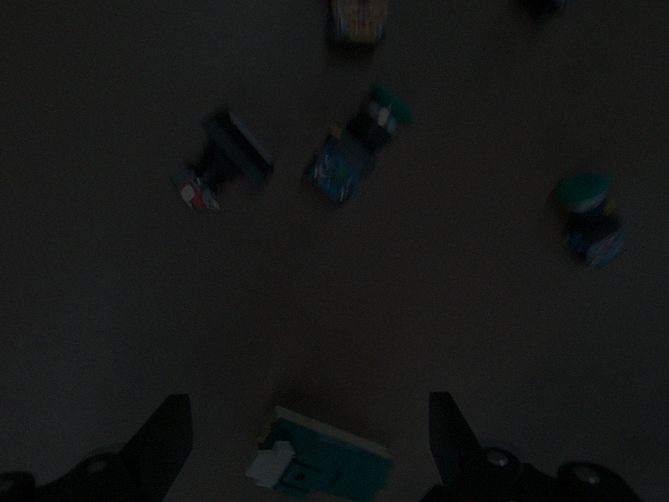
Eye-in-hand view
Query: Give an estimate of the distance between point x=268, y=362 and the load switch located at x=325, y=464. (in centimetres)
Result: 9.2
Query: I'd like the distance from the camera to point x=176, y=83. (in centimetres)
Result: 25.7
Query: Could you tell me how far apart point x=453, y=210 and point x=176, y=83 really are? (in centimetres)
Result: 22.2
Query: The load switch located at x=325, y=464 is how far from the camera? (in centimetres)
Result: 31.9
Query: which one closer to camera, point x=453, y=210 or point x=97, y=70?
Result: point x=97, y=70
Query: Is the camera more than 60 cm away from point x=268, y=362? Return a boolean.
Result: False
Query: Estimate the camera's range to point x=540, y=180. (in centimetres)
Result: 33.8
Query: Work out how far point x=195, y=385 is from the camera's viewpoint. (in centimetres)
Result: 32.3
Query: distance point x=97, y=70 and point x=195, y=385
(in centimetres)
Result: 23.4
